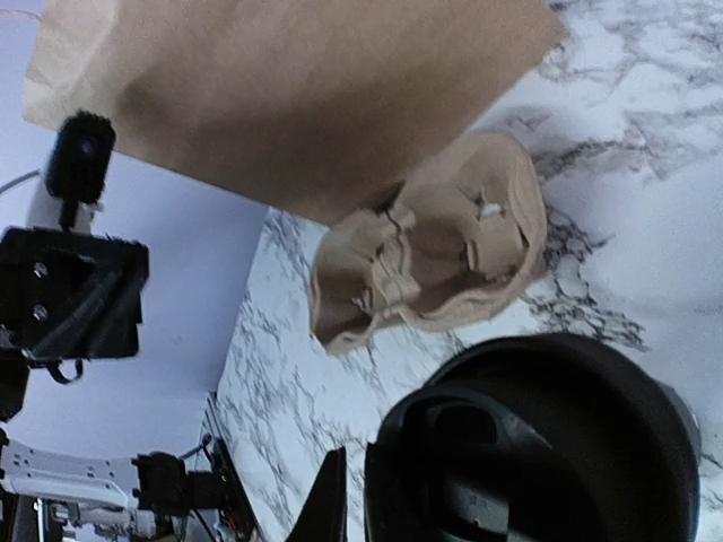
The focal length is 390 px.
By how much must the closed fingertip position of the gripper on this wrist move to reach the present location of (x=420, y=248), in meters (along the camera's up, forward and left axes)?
(0.063, 0.141, -0.041)

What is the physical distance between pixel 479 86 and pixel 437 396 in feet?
0.738

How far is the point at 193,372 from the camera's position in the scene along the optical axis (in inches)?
25.54

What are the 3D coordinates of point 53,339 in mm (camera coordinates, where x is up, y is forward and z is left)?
(-33, 141, 137)

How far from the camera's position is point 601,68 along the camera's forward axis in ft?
0.583

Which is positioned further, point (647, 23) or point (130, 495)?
point (130, 495)

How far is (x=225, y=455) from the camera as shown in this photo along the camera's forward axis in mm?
545

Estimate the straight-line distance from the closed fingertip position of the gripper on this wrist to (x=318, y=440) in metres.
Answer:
0.276

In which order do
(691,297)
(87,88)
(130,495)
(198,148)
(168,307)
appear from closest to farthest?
(691,297)
(87,88)
(198,148)
(130,495)
(168,307)

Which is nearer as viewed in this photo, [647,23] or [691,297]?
[691,297]

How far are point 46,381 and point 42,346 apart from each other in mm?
579

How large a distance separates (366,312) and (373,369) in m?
0.048

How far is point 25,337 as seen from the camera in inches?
5.53

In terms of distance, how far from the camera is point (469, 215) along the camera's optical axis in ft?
0.797

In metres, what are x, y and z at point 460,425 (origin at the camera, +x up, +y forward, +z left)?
(-0.039, 0.090, -0.027)

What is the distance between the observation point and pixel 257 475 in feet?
1.453

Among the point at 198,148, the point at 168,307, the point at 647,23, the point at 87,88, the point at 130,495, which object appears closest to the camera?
the point at 647,23

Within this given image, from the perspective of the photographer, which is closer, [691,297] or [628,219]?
[691,297]

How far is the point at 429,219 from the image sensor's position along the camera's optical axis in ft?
0.811

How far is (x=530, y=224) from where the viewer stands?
6.33 inches

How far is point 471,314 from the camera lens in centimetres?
18.0

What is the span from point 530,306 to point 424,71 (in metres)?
0.161

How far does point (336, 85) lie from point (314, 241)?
0.222 meters

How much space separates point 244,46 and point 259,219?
0.440 m

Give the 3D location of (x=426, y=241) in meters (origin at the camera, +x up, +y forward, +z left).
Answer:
(0.017, 0.239, -0.046)

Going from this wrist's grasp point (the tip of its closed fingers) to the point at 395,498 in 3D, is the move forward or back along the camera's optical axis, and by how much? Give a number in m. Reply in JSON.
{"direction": "back", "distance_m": 0.025}

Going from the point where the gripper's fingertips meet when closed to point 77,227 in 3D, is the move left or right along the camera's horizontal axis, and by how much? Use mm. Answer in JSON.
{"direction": "left", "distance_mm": 166}
